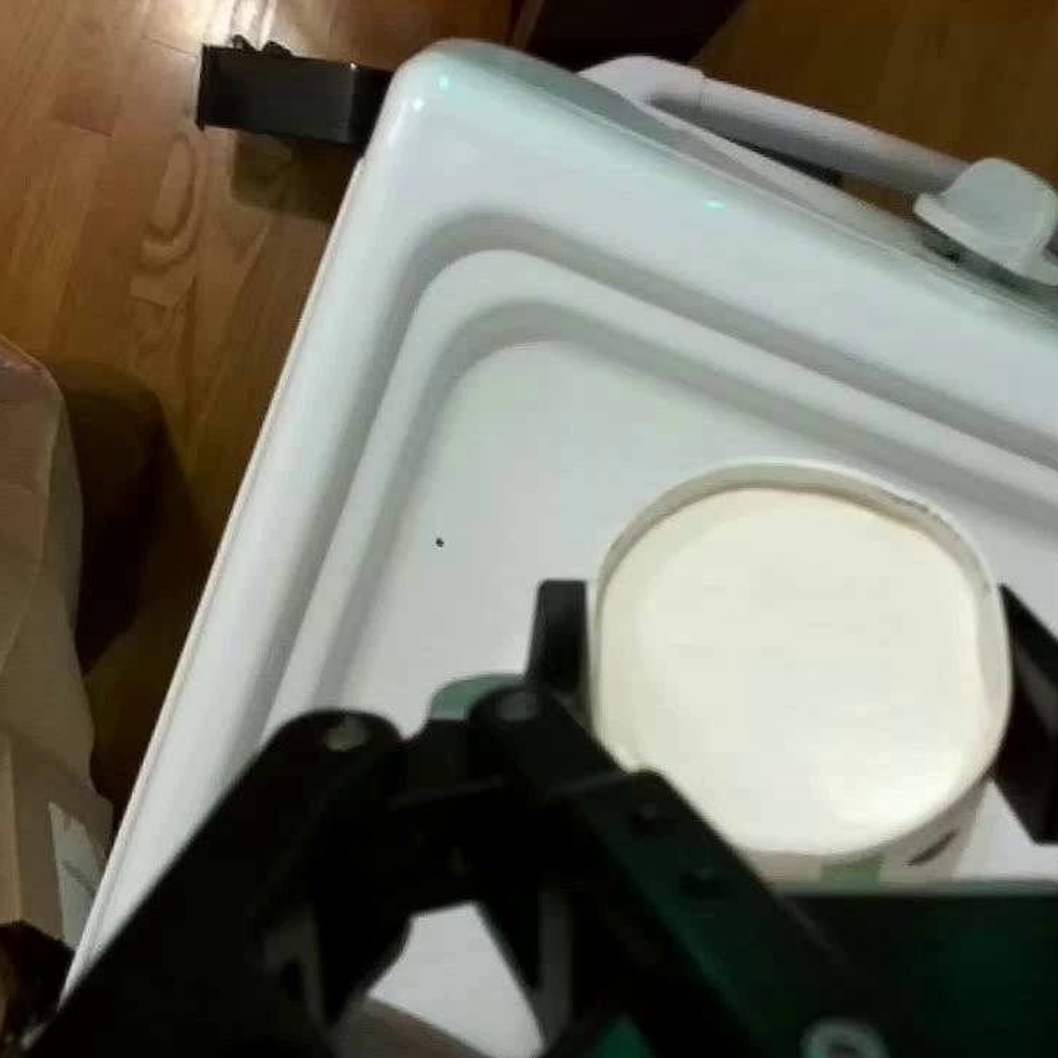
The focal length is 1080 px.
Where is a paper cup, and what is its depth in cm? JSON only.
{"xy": [797, 661], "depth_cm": 15.3}
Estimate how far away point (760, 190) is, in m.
0.264
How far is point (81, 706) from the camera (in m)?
0.480
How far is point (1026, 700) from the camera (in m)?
0.140
